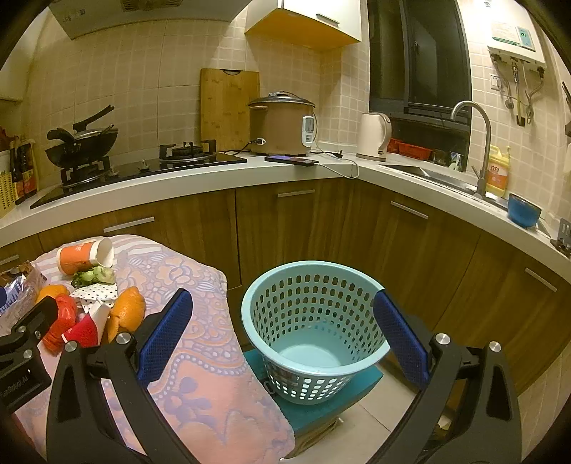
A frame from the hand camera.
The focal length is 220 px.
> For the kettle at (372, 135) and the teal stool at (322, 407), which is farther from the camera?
kettle
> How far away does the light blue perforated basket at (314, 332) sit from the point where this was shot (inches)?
20.6
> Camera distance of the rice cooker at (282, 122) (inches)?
28.6
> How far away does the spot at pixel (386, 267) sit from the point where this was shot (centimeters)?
73.1
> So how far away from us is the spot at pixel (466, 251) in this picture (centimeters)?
45.4
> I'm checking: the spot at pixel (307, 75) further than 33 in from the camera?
Yes.
